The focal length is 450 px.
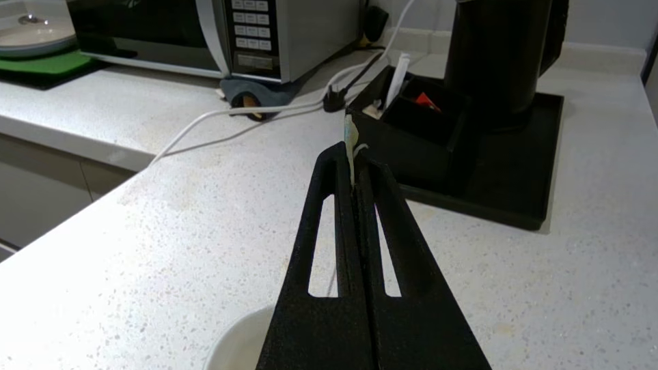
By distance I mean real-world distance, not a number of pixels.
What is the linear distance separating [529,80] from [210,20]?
0.474 meters

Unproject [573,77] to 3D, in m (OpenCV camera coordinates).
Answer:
(0.440, -0.194, 0.814)

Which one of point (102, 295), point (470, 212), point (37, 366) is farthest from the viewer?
point (470, 212)

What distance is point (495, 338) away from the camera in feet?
1.134

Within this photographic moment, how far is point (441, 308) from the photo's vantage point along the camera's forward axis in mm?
80

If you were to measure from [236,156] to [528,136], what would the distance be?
15.51 inches

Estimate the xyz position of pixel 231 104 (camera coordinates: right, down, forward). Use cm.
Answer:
(-15.4, -12.5, 68.9)

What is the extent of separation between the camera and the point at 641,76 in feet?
2.712

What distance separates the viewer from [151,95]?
0.760 metres

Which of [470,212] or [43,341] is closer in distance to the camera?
[43,341]

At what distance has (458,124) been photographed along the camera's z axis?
0.511 m

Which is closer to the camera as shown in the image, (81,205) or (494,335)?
(494,335)

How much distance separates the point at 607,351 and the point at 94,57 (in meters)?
0.931

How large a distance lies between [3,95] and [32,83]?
0.056 meters

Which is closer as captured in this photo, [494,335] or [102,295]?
[494,335]

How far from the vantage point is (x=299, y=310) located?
79 mm

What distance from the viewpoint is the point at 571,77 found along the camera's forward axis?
0.814 meters

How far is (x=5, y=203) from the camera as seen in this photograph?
0.932m

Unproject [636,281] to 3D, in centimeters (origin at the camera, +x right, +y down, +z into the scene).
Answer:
(26.8, 8.4, 39.5)

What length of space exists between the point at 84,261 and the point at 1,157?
59.5cm

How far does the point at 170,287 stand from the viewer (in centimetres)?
38.9

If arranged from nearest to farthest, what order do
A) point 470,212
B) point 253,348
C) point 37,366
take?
point 253,348
point 37,366
point 470,212

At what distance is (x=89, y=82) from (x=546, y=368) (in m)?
0.859
